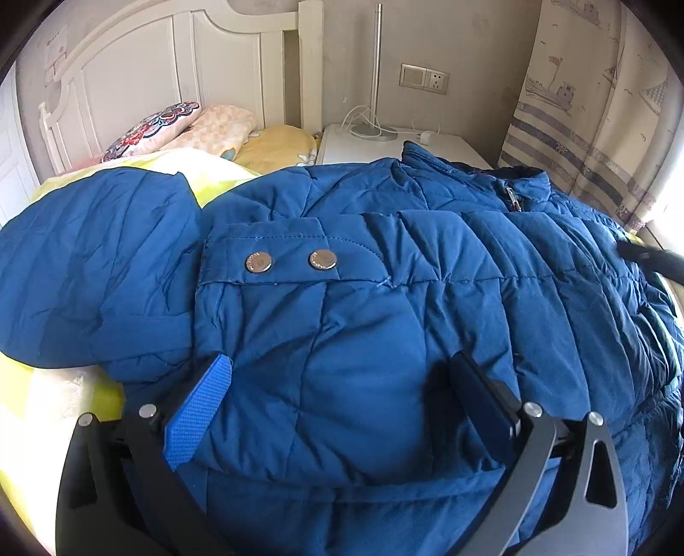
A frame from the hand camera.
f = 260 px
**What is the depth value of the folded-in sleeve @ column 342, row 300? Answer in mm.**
118 mm

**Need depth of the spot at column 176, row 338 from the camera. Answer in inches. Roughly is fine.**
4 in

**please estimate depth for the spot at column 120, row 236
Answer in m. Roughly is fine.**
0.12 m

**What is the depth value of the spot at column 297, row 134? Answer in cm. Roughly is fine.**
74 cm

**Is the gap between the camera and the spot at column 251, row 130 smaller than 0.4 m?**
nope

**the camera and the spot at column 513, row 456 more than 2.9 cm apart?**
yep

